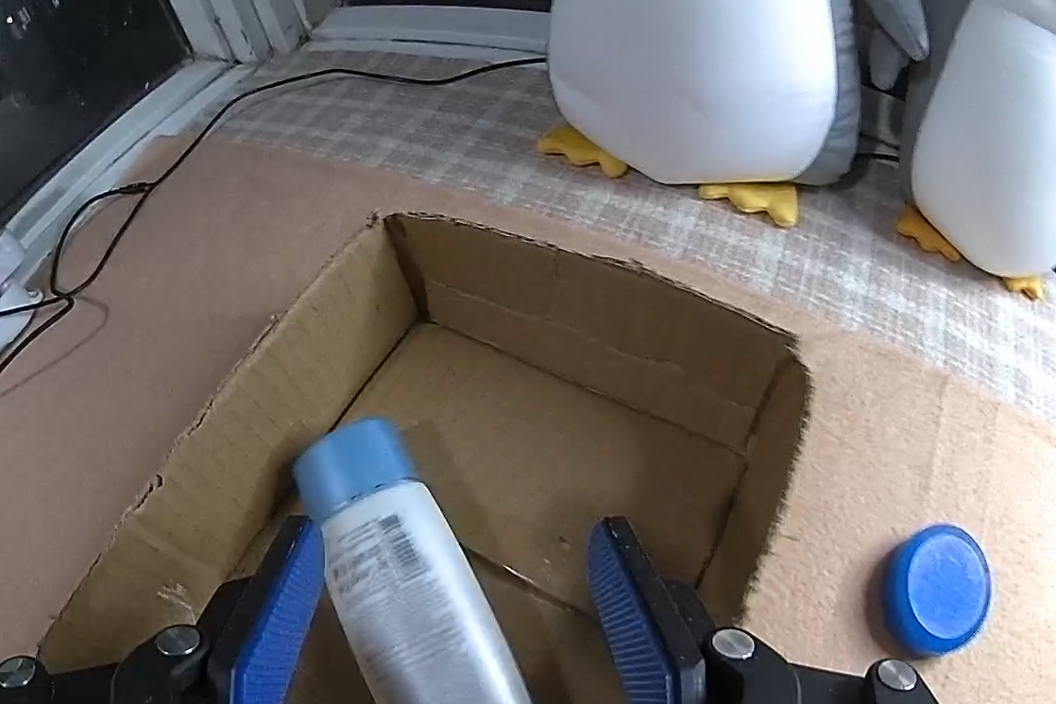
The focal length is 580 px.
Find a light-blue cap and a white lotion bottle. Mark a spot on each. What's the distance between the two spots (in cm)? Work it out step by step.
Light-blue cap: at (365, 456), depth ≈ 20.3 cm
White lotion bottle: at (443, 678), depth ≈ 15.8 cm
Gap in the image plane ≈ 6.8 cm
Depth gap = 20.3 - 15.8 = 4.5 cm
Total distance = √(gap in the image plane² + depth gap²) = √(6.8² + 4.5²) = 8.2 cm
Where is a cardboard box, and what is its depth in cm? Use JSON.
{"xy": [553, 388], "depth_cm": 23.1}
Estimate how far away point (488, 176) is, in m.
0.325
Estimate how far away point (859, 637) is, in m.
0.157
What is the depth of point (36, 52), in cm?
35.0
